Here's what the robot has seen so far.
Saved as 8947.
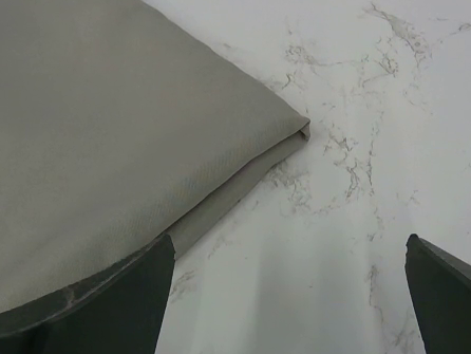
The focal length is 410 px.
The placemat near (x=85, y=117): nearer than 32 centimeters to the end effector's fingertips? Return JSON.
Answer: {"value": true}
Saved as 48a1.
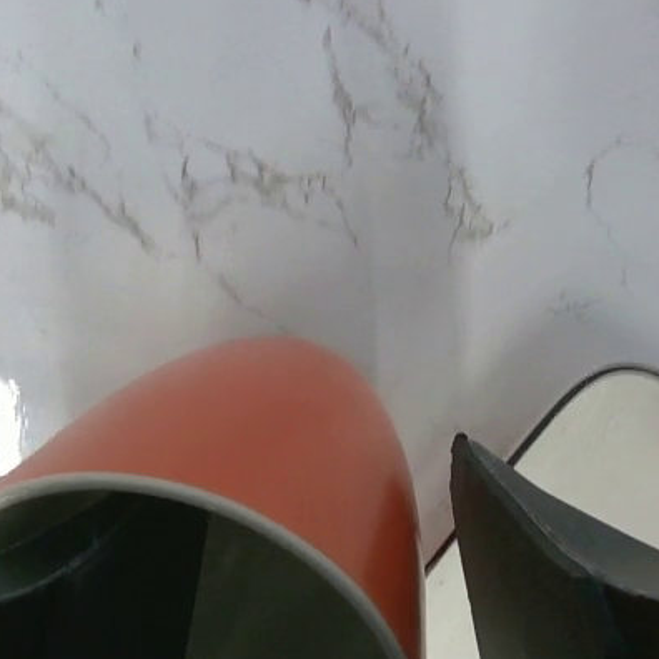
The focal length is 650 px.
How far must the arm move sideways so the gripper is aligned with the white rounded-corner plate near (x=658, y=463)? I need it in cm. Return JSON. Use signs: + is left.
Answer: {"left_cm": -10.6}
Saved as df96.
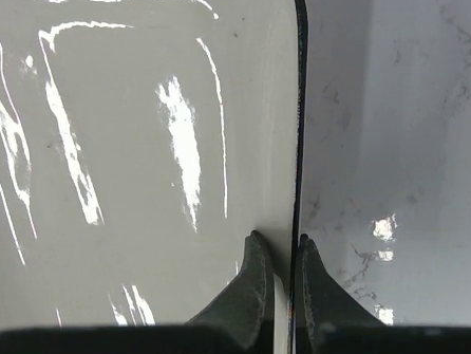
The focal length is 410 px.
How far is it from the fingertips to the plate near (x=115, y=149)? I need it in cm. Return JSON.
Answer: {"value_cm": 7.5}
